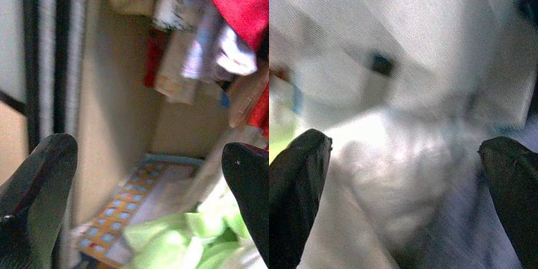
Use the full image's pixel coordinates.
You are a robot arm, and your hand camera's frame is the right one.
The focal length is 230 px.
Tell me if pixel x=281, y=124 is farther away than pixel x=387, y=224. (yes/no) yes
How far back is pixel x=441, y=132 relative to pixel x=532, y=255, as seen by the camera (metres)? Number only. 0.072
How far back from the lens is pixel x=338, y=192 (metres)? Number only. 0.120
